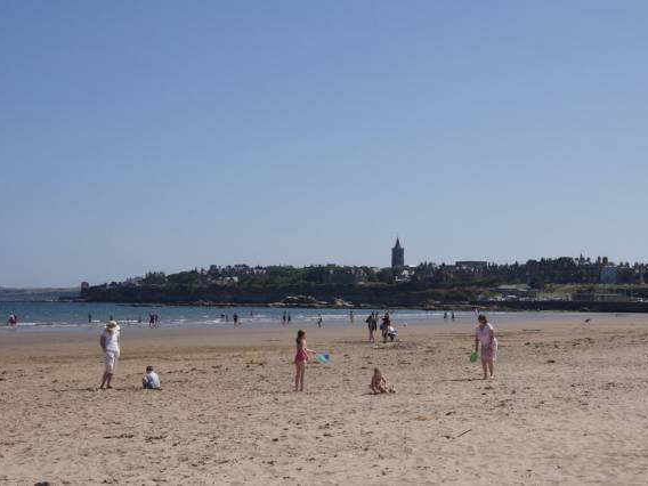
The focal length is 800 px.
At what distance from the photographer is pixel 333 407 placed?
40.0 feet

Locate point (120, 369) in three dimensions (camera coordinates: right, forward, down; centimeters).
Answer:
(-526, 2076, 326)

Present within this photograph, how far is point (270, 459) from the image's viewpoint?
8.70 m

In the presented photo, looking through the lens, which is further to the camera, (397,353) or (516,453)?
(397,353)

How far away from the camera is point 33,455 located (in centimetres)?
916

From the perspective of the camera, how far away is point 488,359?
1590 cm

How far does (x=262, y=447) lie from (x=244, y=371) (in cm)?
997

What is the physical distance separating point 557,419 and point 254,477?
14.6 ft

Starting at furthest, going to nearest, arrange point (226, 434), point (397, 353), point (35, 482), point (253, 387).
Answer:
point (397, 353) > point (253, 387) > point (226, 434) > point (35, 482)

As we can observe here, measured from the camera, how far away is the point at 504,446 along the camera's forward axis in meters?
8.89

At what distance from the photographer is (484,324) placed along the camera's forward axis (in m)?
16.4

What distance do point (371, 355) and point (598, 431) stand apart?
14.6m

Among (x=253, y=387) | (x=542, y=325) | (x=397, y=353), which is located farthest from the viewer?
(x=542, y=325)

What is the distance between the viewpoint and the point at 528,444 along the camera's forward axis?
29.4 feet

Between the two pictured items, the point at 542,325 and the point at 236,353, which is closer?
the point at 236,353

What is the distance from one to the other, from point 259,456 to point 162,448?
4.35 ft

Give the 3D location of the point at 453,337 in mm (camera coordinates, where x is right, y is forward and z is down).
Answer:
(6405, 39709, 4659)

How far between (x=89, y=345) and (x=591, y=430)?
3066 centimetres

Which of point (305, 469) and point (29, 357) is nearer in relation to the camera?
point (305, 469)

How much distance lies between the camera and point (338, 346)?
105 ft

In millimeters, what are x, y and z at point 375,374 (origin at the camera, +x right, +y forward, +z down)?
(892, 13803, 2266)

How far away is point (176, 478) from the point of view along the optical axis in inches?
315

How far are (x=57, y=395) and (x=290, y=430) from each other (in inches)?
241
